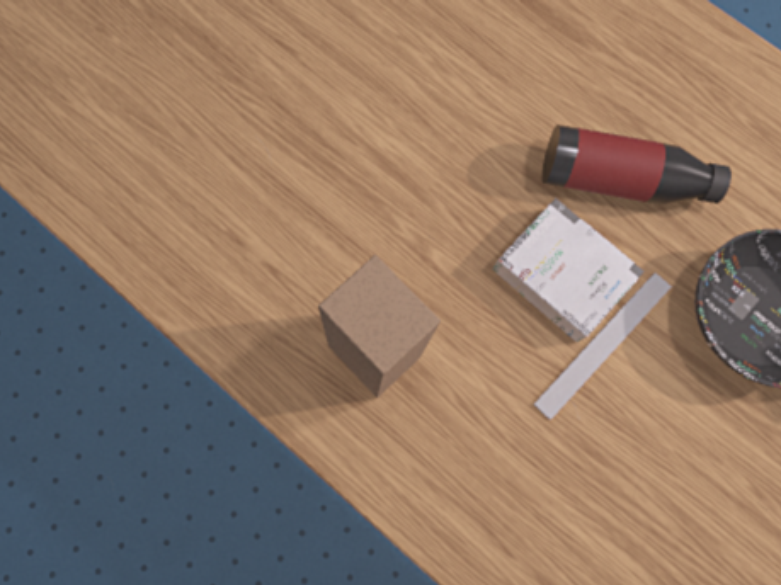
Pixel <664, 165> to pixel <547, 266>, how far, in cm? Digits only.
12

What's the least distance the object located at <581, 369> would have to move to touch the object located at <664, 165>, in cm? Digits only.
5

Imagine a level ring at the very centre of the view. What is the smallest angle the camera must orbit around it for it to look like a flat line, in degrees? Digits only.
75

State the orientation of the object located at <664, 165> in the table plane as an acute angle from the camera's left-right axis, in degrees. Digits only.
11

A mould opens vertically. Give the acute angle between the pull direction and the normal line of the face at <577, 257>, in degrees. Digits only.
0

